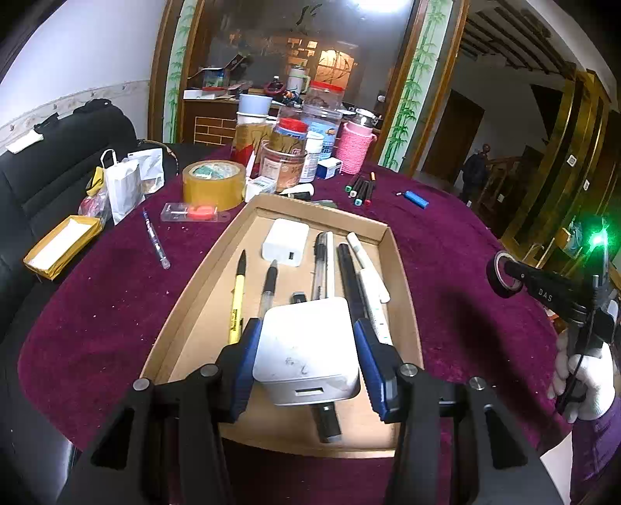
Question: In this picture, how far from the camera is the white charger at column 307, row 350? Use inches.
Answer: Roughly 3.8 in from the viewpoint.

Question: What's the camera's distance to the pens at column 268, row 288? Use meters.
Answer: The pens at column 268, row 288 sits about 0.239 m away.

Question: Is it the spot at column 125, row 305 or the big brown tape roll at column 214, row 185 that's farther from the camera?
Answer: I think the big brown tape roll at column 214, row 185.

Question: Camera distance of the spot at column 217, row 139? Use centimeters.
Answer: Roughly 120.0 cm.

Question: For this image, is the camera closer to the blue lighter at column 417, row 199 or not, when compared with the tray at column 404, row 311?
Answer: No

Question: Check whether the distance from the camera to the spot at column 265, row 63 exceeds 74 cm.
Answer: Yes

